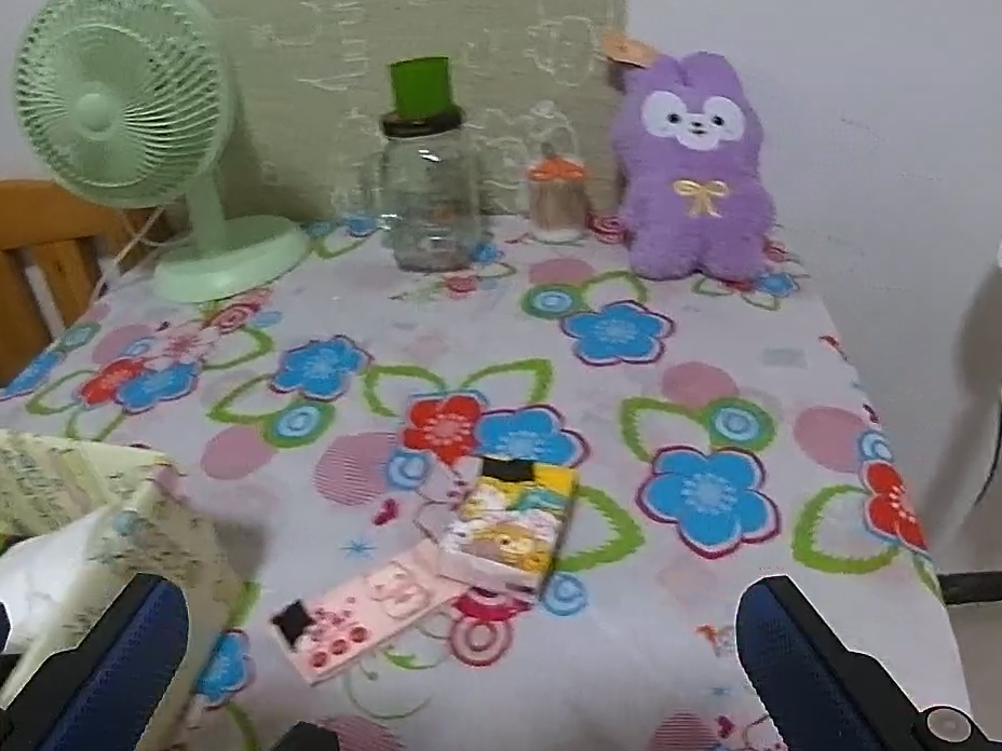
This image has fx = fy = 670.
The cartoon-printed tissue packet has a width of 52 mm.
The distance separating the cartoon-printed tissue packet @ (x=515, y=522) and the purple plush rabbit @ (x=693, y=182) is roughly 349 mm.
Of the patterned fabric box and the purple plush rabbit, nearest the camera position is the patterned fabric box.
